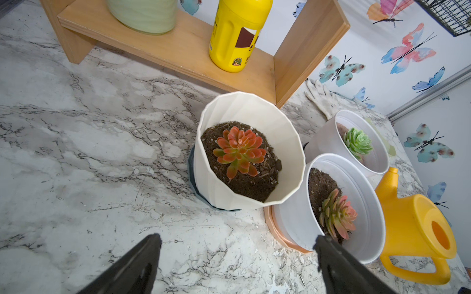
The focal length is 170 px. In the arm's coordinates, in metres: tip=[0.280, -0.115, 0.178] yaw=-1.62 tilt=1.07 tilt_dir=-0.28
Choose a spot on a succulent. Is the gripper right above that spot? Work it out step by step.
Succulent: pixel (241, 143)
Going straight down, the gripper lands at: (189, 252)
Error right in the image ≈ 0.027 m
Error up in the image ≈ 0.104 m
Image right, in the arm's axes = (cos(yaw), sin(yaw)) = (cos(-1.62), sin(-1.62)) = (-0.049, -0.999)
Image up, in the arm's axes = (-sin(yaw), cos(yaw)) = (0.999, -0.049)
Move = error right × image right + error up × image up = 0.027 × (-0.049, -0.999) + 0.104 × (0.999, -0.049) = (0.103, -0.032) m
Target = tip + move = (0.280, -0.115) + (0.103, -0.032) = (0.383, -0.147) m
Length of the move = √(0.103² + (-0.032)²) = 0.108 m
Lined up (within 0.02 m)? 0.108 ≥ 0.02, so no
